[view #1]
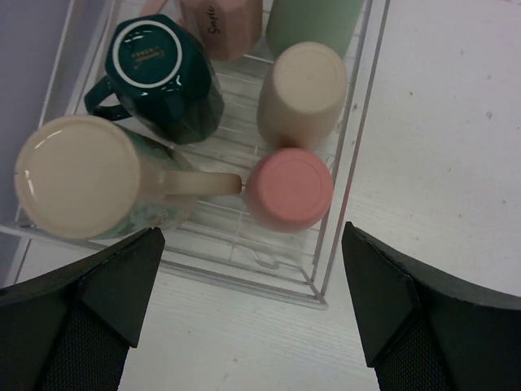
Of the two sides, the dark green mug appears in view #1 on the left.
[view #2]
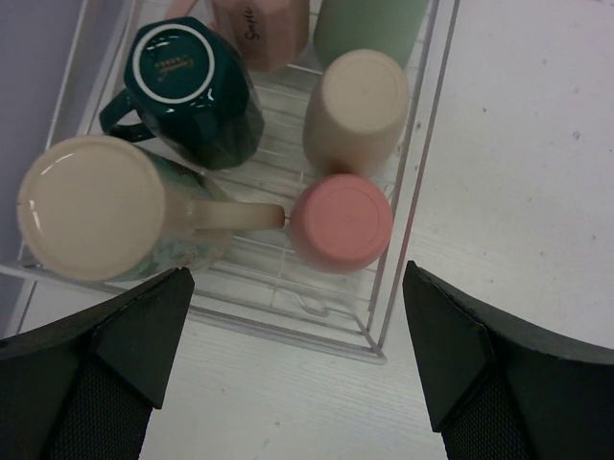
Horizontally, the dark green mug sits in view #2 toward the left.
